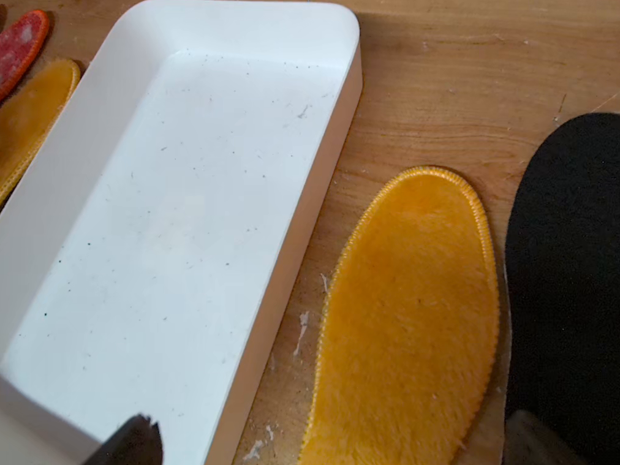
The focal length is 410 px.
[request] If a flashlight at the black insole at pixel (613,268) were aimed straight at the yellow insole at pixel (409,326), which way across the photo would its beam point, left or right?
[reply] left
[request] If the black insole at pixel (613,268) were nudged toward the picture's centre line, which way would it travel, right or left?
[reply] left
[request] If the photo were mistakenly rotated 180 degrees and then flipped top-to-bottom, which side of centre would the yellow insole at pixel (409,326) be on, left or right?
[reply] left
